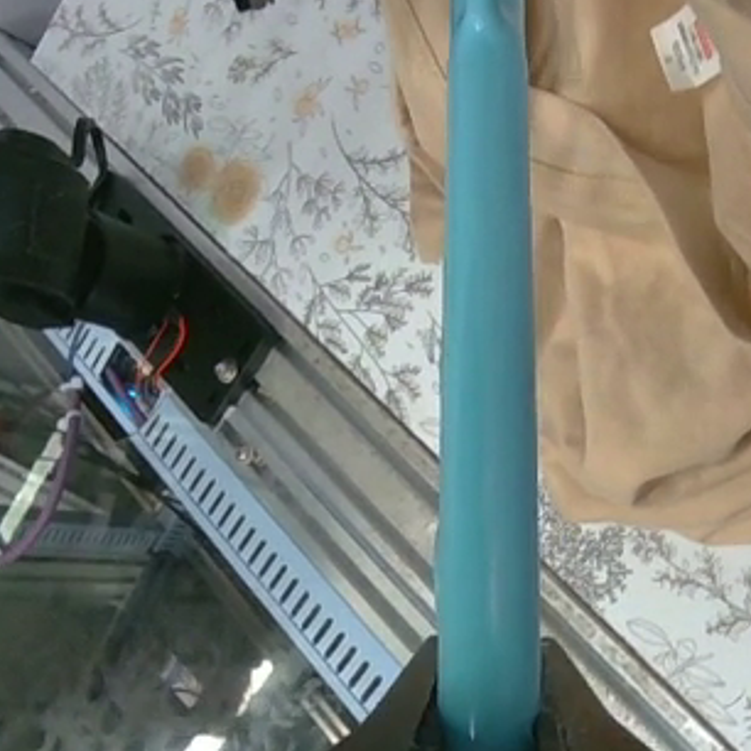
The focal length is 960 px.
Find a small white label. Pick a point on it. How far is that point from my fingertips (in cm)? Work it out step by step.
Where the fingertips would meet: at (492, 641), depth ≈ 14.9 cm
Small white label: at (688, 55), depth ≈ 27.9 cm
Forward = object depth - fingertip depth = 27.9 - 14.9 = 13.0 cm
Right of the fingertips ≈ 5.7 cm
Down from the fingertips ≈ -15.5 cm
Distance = √(forward² + right² + down²) = √(13.0² + 5.7² + (-15.5)²) = 21.0 cm
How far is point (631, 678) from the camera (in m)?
0.429
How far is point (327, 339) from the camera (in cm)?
53.2
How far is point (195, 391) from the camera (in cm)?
56.6
